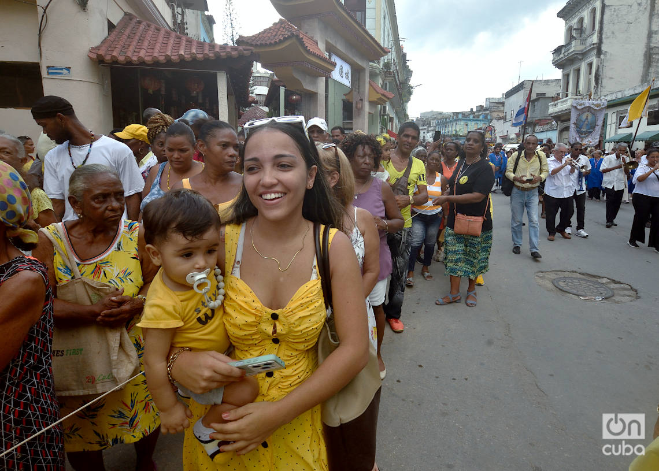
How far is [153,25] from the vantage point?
369 inches

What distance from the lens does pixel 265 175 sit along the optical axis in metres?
1.38

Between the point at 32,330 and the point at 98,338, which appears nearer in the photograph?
the point at 32,330

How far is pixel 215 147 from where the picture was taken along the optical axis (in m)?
3.06

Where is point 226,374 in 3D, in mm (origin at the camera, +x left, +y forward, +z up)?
(336, 1248, -451)

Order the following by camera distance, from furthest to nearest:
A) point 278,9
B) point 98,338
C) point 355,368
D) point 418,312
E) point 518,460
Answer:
point 278,9 > point 418,312 > point 518,460 > point 98,338 > point 355,368

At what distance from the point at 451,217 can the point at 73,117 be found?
449 cm

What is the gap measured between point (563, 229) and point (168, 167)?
844cm

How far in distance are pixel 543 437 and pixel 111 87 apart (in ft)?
33.0

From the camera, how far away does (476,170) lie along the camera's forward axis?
4.90 m

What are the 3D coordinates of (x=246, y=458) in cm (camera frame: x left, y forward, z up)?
(31, 145, -84)

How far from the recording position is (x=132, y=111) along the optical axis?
30.6 ft

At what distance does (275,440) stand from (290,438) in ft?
0.20

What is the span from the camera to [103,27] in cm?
796

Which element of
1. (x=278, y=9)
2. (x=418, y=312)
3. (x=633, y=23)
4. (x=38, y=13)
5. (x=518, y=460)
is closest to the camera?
(x=518, y=460)

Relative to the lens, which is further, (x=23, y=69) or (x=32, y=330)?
(x=23, y=69)

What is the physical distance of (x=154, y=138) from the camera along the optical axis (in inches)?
183

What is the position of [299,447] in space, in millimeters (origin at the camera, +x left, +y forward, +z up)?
(111, 1434, -790)

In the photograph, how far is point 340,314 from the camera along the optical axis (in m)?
1.39

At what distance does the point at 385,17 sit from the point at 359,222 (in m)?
27.8

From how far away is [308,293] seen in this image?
4.58 ft

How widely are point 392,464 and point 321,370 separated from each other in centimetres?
164

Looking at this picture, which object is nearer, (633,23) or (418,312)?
(418,312)
